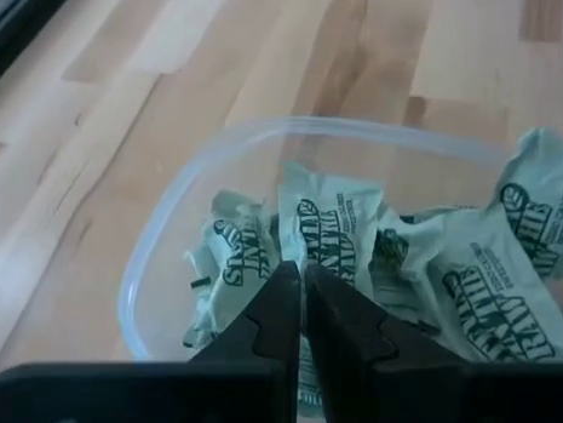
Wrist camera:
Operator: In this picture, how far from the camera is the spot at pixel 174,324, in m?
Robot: I'd estimate 0.157 metres.
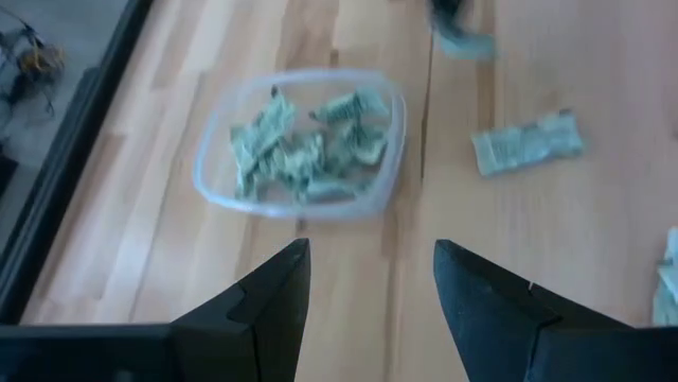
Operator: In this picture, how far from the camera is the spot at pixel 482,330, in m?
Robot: I'd estimate 0.076 metres.
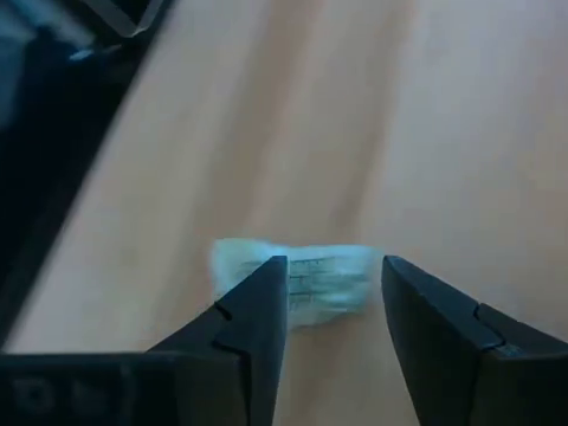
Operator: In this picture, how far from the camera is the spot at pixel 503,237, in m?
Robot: I'd estimate 0.107 metres.
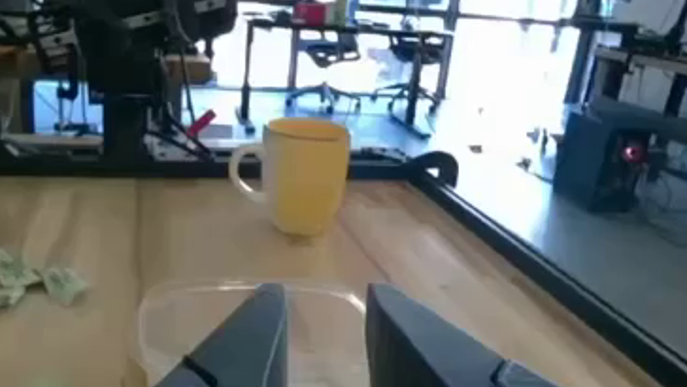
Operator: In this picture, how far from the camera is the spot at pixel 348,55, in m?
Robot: I'd estimate 4.278 metres.
